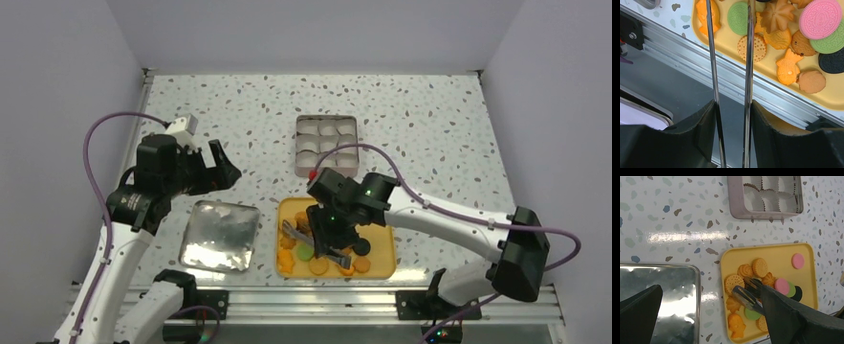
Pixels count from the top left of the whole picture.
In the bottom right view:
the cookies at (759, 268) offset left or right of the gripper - 4 inches right
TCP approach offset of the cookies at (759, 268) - 7 inches
